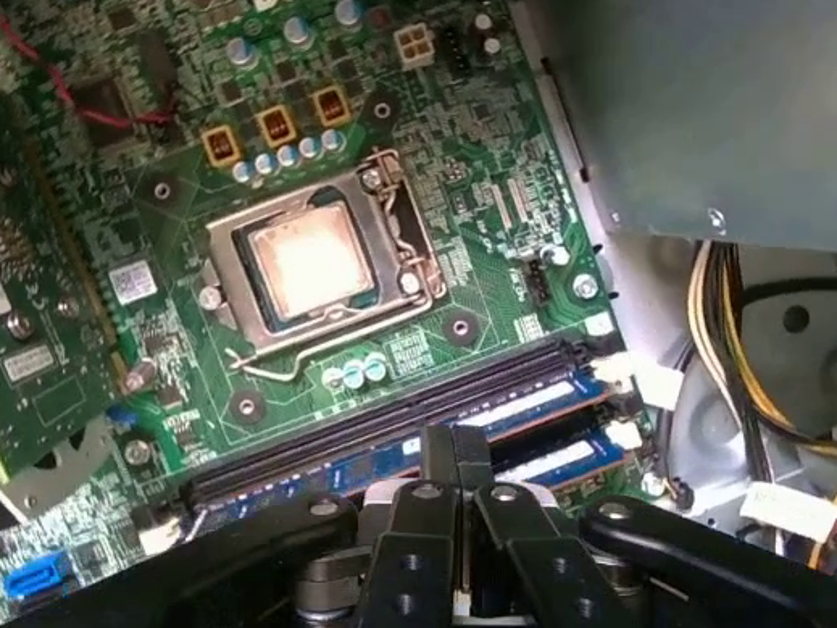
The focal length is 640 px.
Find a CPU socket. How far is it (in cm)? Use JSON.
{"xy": [324, 263], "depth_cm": 20.3}
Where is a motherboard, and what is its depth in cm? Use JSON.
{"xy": [231, 207], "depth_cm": 20.4}
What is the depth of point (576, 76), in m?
0.197
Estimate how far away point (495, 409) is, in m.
0.196
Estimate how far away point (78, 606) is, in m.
0.079
